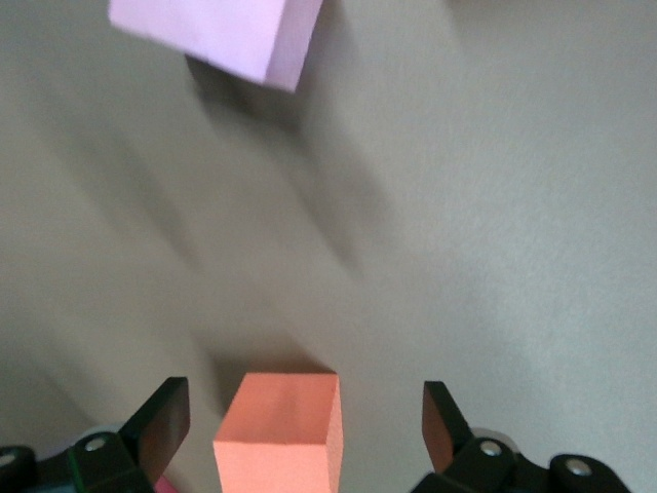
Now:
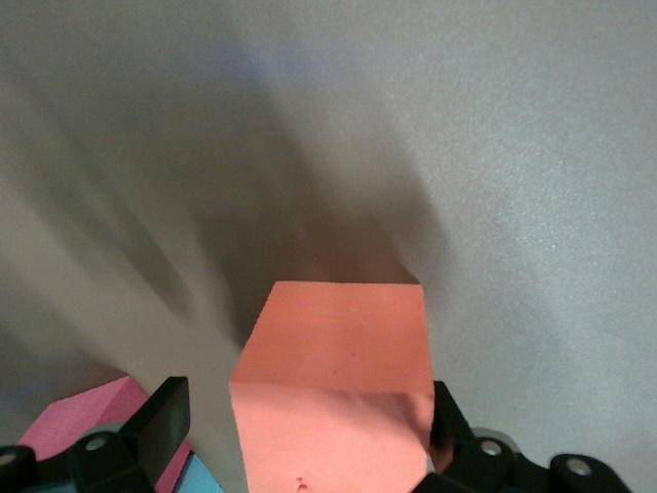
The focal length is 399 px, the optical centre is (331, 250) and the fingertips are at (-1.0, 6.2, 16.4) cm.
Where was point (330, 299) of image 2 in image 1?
[278, 386]
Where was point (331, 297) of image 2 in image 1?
[279, 384]
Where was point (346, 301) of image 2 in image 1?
[288, 387]
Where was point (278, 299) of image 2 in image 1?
[246, 386]
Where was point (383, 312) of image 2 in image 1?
[309, 394]
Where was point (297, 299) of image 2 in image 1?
[258, 385]
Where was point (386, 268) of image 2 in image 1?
[315, 365]
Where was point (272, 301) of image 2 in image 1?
[242, 387]
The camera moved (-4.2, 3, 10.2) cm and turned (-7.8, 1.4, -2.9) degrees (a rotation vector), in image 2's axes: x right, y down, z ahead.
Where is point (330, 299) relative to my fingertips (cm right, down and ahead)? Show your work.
Match in image 1: (278, 386)
Lens distortion: small
Corrected for the turn = (278, 386) rotated by (7.8, -1.4, 2.9) degrees = (265, 325)
Shift in x = 265 - 330 = -65 px
Pixels from centre = 265 - 331 = -66 px
Depth = (focal length * move right - pixels from centre * move ahead) / shift = (399 * (-4.2) - (-66) * 10.2) / (-65) = (-1675.8 - (-673.2)) / (-65) = -1002.6 / (-65) = 15.4 cm
Right of the camera = (x - centre x) * depth / focal length = (330 - 331) * 15.4 / 399 = 0.0 cm
Down from the camera = (y - centre y) * depth / focal length = (299 - 250) * 15.4 / 399 = 1.9 cm
Offset = (right, down, depth) - fingertips = (0.0, 1.9, 15.4) - (-1.0, 6.2, 16.4) = (1.0, -4.3, -1.0) cm
If I closed now, would that point be between the fingertips? no
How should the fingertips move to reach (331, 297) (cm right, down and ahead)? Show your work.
Match in image 1: (279, 384)
Lens distortion: small
Corrected for the turn = (279, 384) rotated by (7.8, -1.4, 2.9) degrees = (266, 323)
Shift in x = 266 - 331 = -65 px
Pixels from centre = 266 - 331 = -65 px
Depth = (focal length * move right - pixels from centre * move ahead) / shift = (399 * (-4.2) - (-65) * 10.2) / (-65) = (-1675.8 - (-663)) / (-65) = -1012.8 / (-65) = 15.6 cm
Right of the camera = (x - centre x) * depth / focal length = (331 - 331) * 15.6 / 399 = 0.0 cm
Down from the camera = (y - centre y) * depth / focal length = (297 - 250) * 15.6 / 399 = 1.8 cm
Offset = (right, down, depth) - fingertips = (0.0, 1.8, 15.6) - (-1.0, 6.2, 16.4) = (1.0, -4.4, -0.8) cm
If I closed now, would that point be between the fingertips? no
